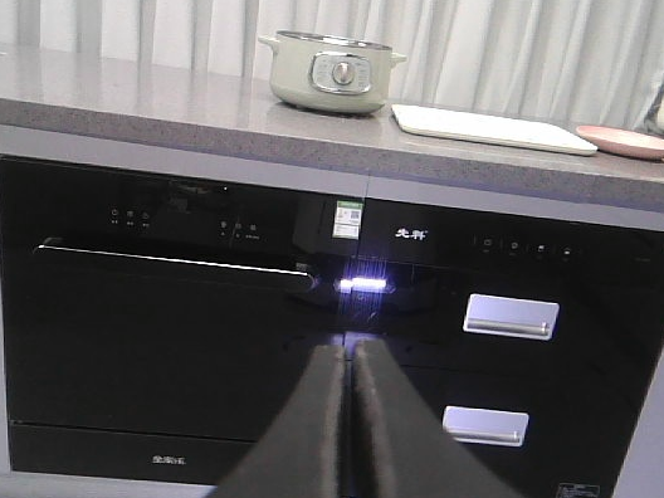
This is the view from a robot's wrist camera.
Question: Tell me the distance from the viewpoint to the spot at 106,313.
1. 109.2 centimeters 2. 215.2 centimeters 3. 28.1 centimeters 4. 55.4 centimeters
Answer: 1.

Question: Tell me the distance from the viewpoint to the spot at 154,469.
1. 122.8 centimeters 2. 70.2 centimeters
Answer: 1.

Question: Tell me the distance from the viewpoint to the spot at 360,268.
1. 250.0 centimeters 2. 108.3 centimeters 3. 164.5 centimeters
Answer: 2.

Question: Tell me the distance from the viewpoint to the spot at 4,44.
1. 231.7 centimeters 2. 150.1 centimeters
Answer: 2.

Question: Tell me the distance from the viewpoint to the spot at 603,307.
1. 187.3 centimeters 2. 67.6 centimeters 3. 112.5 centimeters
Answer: 3.

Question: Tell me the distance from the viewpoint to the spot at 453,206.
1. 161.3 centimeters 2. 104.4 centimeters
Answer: 2.

